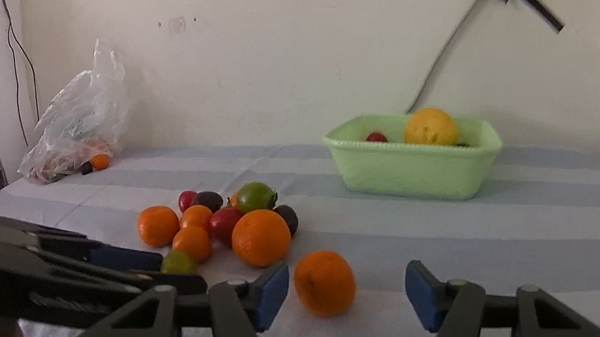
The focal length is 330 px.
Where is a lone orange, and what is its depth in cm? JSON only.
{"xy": [324, 283], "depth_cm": 17.0}
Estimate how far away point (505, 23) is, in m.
0.38
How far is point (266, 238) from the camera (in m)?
0.21
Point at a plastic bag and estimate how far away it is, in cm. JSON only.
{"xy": [79, 114], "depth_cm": 44.4}
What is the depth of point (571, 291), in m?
0.17
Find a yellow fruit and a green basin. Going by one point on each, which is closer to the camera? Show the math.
Yellow fruit: pixel (431, 126), depth ≈ 36.4 cm
Green basin: pixel (415, 167), depth ≈ 28.8 cm
Comparison: 28.8 < 36.4
Closer: green basin
